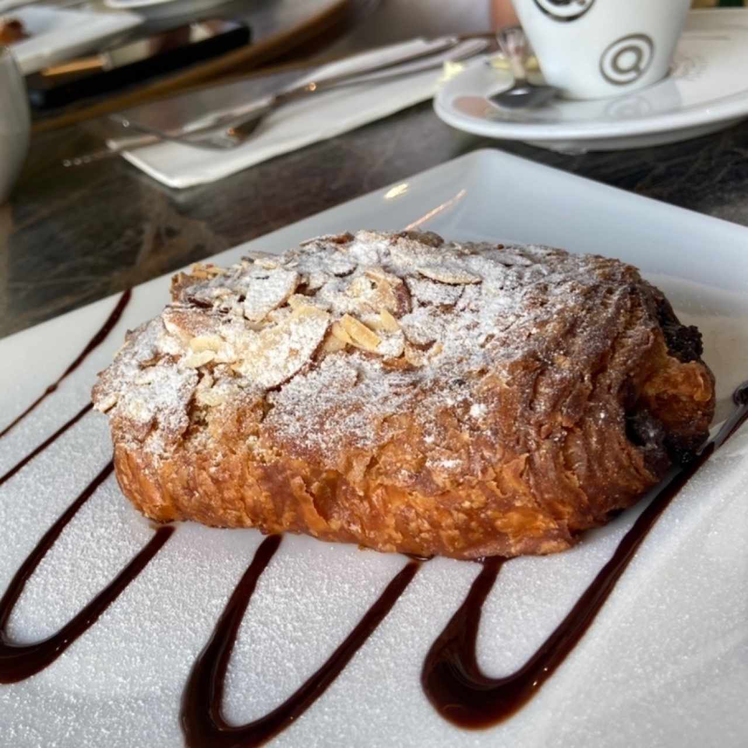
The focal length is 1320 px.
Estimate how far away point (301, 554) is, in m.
0.321
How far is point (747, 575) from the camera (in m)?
0.289
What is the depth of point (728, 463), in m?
0.303
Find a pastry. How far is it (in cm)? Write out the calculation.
Position in the image: (407, 397)
Edge pixels: (97, 402), (712, 388)
Size in pixels = √((712 - 97)² + (402 - 388)²) = 615 px
Physical size ≈ 14.8 cm
Distance = focal length · physical size / size in pixels = 1320 · 14.8 / 615 = 31.8 cm
